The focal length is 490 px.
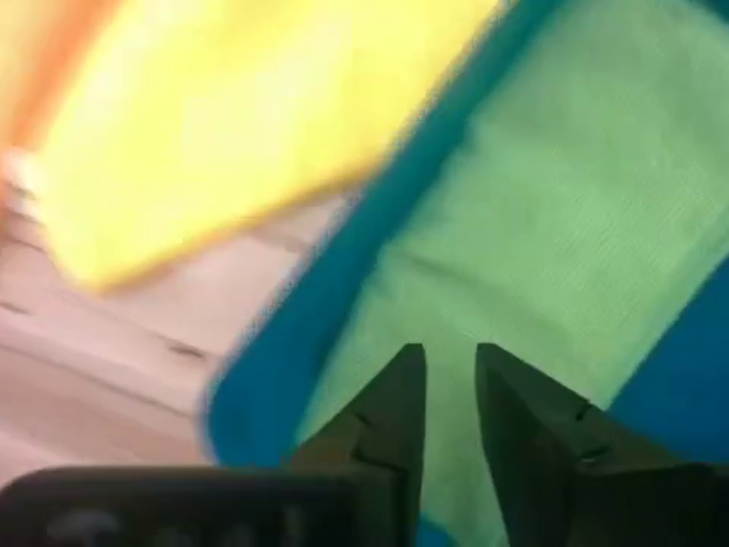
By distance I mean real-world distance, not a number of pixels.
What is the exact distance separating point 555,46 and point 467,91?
1.38 inches

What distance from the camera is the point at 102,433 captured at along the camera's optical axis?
209 mm

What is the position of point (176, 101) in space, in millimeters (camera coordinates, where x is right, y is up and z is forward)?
(-72, 66, 196)

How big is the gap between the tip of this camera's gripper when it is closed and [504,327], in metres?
0.064

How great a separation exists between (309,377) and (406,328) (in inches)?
1.61

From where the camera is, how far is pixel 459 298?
0.166 metres

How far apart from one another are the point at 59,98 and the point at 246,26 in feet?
0.257

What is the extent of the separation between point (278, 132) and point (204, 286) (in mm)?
68

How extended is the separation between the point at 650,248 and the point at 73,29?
23.0 cm

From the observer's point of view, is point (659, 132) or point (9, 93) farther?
point (9, 93)

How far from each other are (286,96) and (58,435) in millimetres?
166

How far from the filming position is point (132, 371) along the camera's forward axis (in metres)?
0.208

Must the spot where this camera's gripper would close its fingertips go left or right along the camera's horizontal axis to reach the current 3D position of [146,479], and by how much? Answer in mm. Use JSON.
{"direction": "left", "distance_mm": 34}

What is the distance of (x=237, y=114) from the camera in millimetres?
197

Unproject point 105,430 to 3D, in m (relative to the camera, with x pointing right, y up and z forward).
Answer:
(-0.106, -0.064, 0.209)

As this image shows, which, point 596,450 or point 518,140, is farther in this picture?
point 518,140

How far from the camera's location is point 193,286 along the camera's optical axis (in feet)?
0.675

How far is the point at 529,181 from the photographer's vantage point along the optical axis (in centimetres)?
16.8

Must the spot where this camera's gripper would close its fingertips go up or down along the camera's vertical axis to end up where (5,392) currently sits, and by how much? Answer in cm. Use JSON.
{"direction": "down", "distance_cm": 3.0}

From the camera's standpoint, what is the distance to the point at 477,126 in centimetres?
17.1

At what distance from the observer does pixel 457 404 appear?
0.539ft

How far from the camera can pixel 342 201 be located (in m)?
0.200

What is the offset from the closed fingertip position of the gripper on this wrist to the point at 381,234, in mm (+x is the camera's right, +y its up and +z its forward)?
(-12, 33, 67)

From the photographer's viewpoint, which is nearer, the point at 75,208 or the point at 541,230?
the point at 541,230

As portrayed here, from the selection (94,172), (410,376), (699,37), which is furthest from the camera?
(94,172)

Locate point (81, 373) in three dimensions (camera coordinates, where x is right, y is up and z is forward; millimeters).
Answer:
(-116, -41, 211)

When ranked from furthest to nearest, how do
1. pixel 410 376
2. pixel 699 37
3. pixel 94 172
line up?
pixel 94 172
pixel 699 37
pixel 410 376
